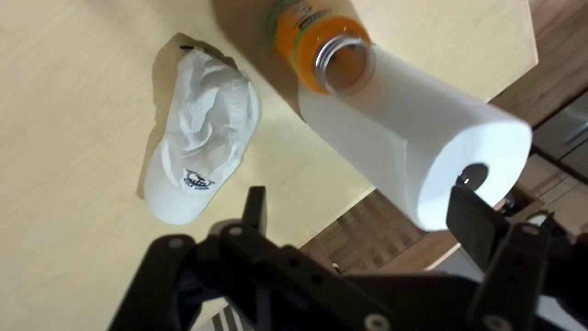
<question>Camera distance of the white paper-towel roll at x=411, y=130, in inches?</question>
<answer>It's about 12.8 inches away.</answer>
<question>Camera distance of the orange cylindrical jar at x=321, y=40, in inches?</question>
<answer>It's about 13.5 inches away.</answer>
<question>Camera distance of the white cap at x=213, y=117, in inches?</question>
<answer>It's about 17.5 inches away.</answer>
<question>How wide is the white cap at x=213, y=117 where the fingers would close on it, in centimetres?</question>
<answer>About 11.6 centimetres.</answer>
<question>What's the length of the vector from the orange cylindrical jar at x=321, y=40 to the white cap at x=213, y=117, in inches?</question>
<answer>Looks like 7.1 inches.</answer>
